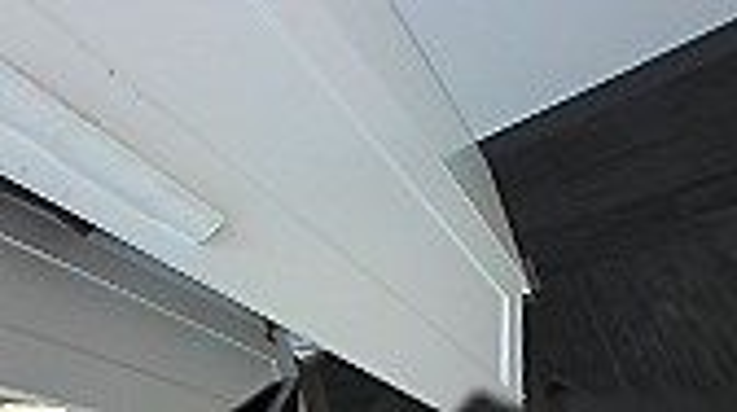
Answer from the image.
### In three-dimensional space, how far apart are the point at (704, 322) and the point at (704, 326)? Reply in plain English.
I'd say 1.0cm.

### From this vantage point, how far off is the point at (704, 322)? Reply in plain English.
The point at (704, 322) sits about 76.1cm away.

### At what distance from the camera does the point at (704, 326) appear? Reply in plain English.
Somewhere near 75.6cm.

